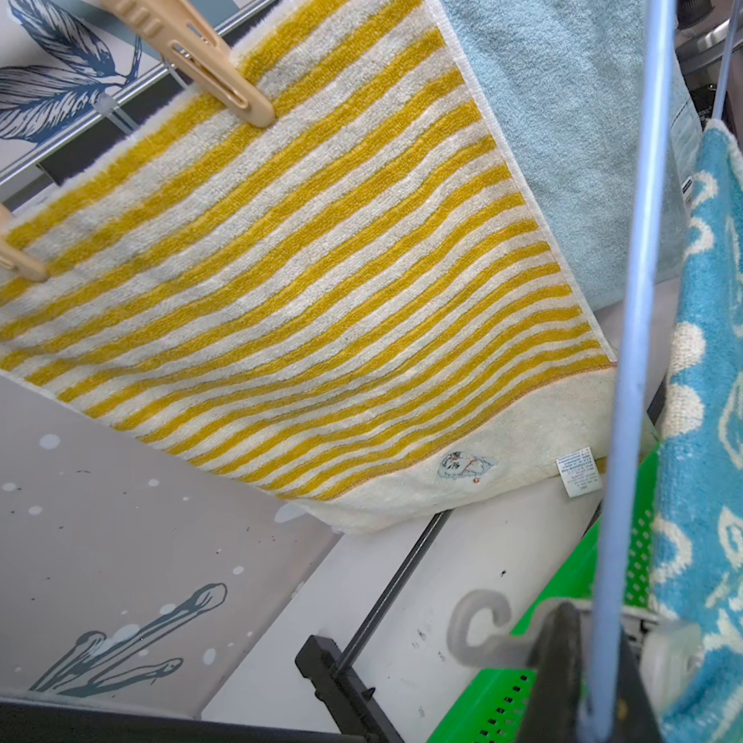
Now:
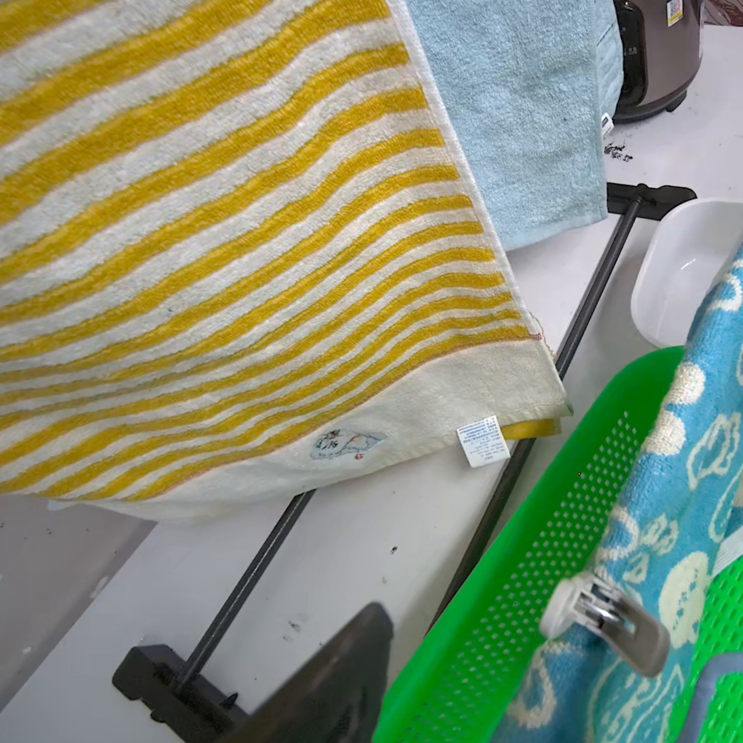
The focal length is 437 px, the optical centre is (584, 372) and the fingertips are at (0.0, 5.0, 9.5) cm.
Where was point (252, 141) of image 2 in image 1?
[398, 216]
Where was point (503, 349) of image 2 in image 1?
[590, 378]
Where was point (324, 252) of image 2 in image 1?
[445, 294]
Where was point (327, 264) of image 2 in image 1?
[447, 304]
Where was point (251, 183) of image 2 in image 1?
[397, 245]
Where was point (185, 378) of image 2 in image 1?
[354, 395]
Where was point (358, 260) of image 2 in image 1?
[469, 301]
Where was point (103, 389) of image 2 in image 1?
[308, 402]
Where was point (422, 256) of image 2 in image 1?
[517, 296]
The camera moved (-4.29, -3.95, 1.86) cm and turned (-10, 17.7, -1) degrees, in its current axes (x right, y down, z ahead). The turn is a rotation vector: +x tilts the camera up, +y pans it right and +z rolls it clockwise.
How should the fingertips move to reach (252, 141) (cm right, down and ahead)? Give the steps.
In image 1: (398, 216)
Lens distortion: small
With the camera's turn undone = (398, 216) rotated by (10, -17.7, 1) degrees = (181, 68)
Shift in y = 68 - 141 = -73 px
Pixels from centre = 68 - 372 = -304 px
Depth = (focal length * move down - pixels from centre * move ahead) / shift = (437 * (-3.95) - (-304) * 1.86) / (-73) = (-1726.15 - (-565.44)) / (-73) = -1160.71 / (-73) = 15.9 cm
Right of the camera: about -12.1 cm
Down from the camera: about -7.9 cm
From the fingertips = (right, down, depth) - fingertips = (-12.1, -7.9, 15.9) - (0.0, 5.0, 9.5) = (-12.1, -12.9, 6.4) cm
Between the fingers? no
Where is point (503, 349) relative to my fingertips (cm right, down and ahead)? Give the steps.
In image 1: (590, 378)
Lens distortion: small
With the camera's turn undone = (590, 378) rotated by (10, -17.7, 1) degrees = (450, 298)
Shift in x = 450 - 503 = -53 px
Pixels from centre = 450 - 584 = -134 px
Depth = (focal length * move right - pixels from centre * move ahead) / shift = (437 * (-4.29) - (-134) * 1.86) / (-53) = (-1874.73 - (-249.24)) / (-53) = -1625.49 / (-53) = 30.7 cm
Right of the camera = (x - centre x) * depth / focal length = (503 - 584) * 30.7 / 437 = -5.7 cm
Down from the camera = (y - centre y) * depth / focal length = (349 - 372) * 30.7 / 437 = -1.6 cm
From the fingertips = (right, down, depth) - fingertips = (-5.7, -1.6, 30.7) - (0.0, 5.0, 9.5) = (-5.7, -6.6, 21.2) cm
Between the fingers? no
